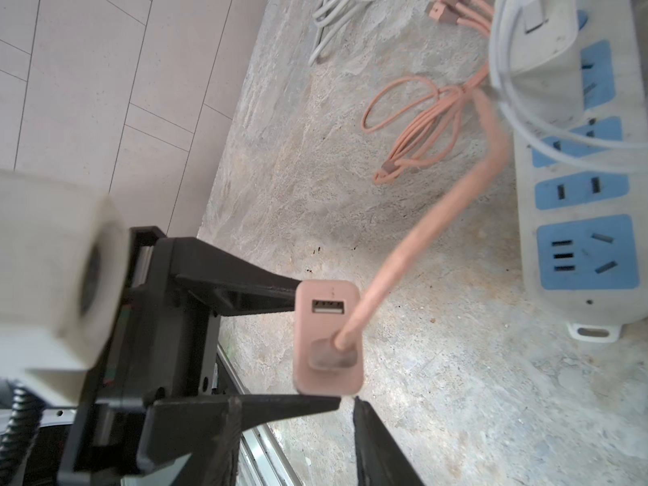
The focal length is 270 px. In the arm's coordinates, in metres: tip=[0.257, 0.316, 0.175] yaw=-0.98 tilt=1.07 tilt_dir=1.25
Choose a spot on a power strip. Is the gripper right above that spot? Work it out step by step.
Power strip: pixel (597, 272)
Spot straight below the gripper: (457, 381)
Gap right in the image ≈ 0.083 m
Gap up in the image ≈ 0.055 m
Image right, in the arm's axes = (cos(yaw), sin(yaw)) = (cos(-0.98), sin(-0.98)) = (0.557, -0.830)
Image up, in the arm's axes = (-sin(yaw), cos(yaw)) = (0.830, 0.557)
Move = gap right · image right + gap up · image up = 0.083 · (0.557, -0.830) + 0.055 · (0.830, 0.557) = (0.092, -0.038) m
Target = tip + move = (0.257, 0.316) + (0.092, -0.038) = (0.349, 0.278) m
Distance to move = √(0.092² + (-0.038)²) = 0.100 m
Lined up (within 0.02 m)? 0.100 ≥ 0.02, so no
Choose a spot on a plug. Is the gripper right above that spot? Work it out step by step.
Plug: pixel (327, 368)
Spot straight below the gripper: (457, 381)
Gap right in the image ≈ 0.011 m (measured in the arm's xy plane; from this camera angle, the point appears left of the landing spot)
Gap up in the image ≈ 0.015 m
Image right, in the arm's axes = (cos(yaw), sin(yaw)) = (cos(-0.98), sin(-0.98)) = (0.557, -0.830)
Image up, in the arm's axes = (-sin(yaw), cos(yaw)) = (0.830, 0.557)
Move = gap right · image right + gap up · image up = 0.011 · (0.557, -0.830) + 0.015 · (0.830, 0.557) = (0.019, -0.001) m
Target = tip + move = (0.257, 0.316) + (0.019, -0.001) = (0.276, 0.315) m
Distance to move = √(0.019² + (-0.001)²) = 0.019 m
Lined up (within 0.02 m)? 0.019 < 0.02, so yes
